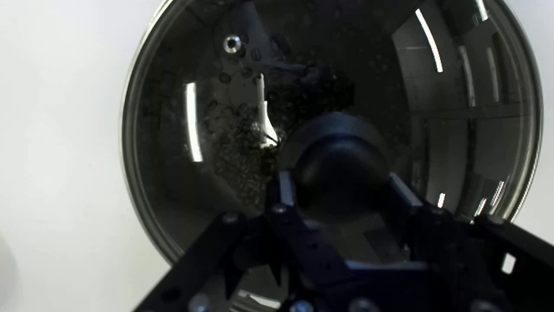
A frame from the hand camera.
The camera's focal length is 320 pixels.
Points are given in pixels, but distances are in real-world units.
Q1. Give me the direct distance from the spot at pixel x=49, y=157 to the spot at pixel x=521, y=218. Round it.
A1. 49 centimetres.

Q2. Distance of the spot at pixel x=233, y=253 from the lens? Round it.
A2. 11 centimetres.

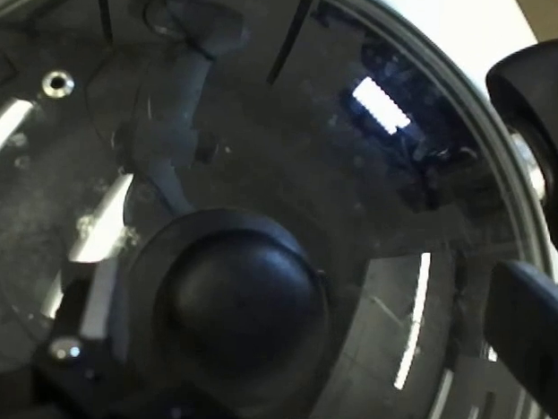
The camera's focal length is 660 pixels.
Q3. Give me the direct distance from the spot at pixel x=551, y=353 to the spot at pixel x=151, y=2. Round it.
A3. 16 centimetres.

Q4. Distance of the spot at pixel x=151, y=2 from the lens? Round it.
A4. 22 centimetres.

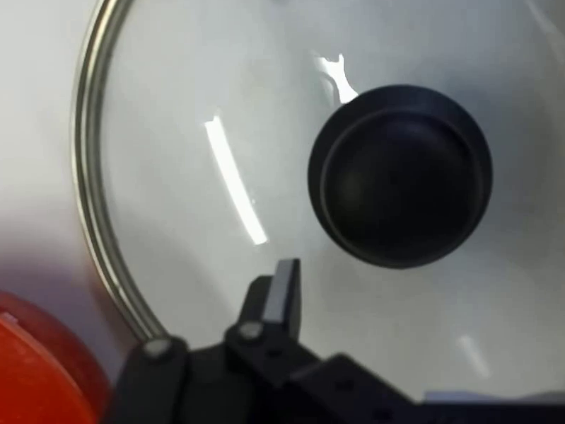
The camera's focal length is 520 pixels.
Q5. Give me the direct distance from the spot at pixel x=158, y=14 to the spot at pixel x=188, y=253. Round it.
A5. 9 centimetres.

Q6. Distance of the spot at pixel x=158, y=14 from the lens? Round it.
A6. 21 centimetres.

